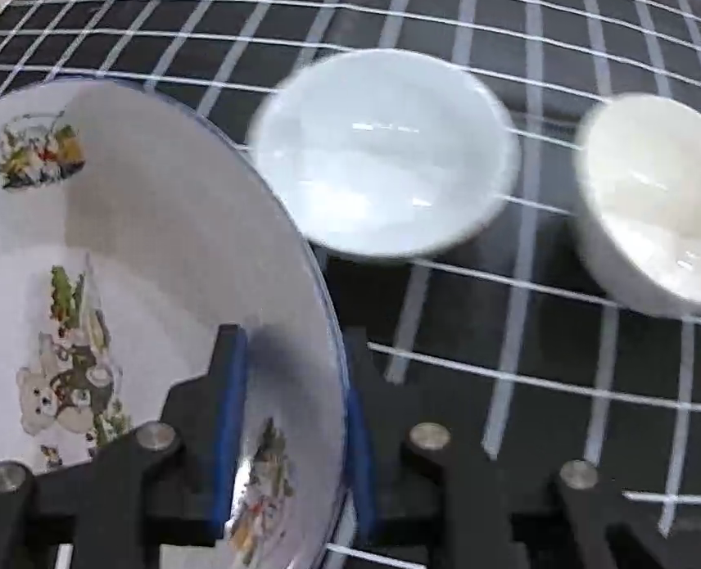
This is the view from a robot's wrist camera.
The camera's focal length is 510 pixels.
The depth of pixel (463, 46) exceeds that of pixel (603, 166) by 8.7 centimeters.
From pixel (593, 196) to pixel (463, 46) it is 17.0 centimeters.
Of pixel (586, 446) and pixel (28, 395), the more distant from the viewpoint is pixel (586, 446).
